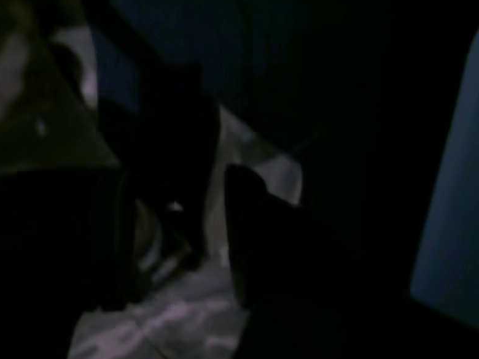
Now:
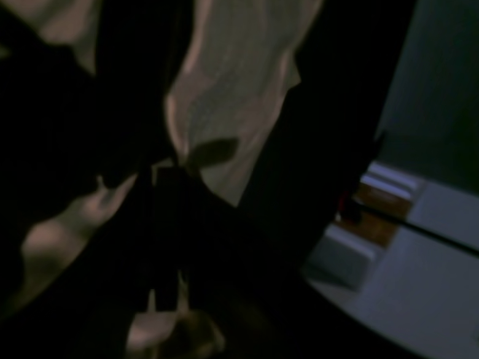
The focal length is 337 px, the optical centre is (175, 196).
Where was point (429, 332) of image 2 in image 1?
out of view
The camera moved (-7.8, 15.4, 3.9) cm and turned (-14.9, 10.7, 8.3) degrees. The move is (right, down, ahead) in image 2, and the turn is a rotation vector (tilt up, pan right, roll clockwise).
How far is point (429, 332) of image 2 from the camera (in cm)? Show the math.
In image 1: out of view, so can't triangulate
Depth ~ 134.2 cm
